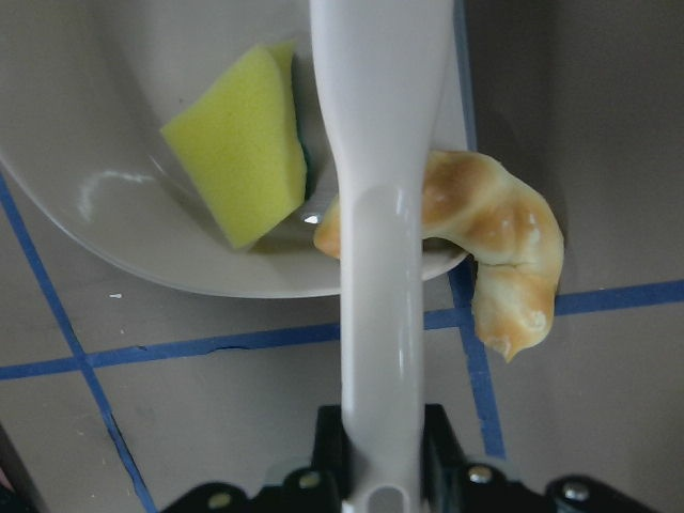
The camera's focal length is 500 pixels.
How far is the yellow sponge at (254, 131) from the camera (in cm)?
19.7
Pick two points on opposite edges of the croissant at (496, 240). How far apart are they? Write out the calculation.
True size ~ 8.4 cm
Opposite edges: (448, 152), (548, 334)
Size in the image = sqrt((548 - 448)**2 + (334 - 152)**2) = 208 px
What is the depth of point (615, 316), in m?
0.214
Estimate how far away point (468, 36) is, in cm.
19.0
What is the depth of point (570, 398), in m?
0.232
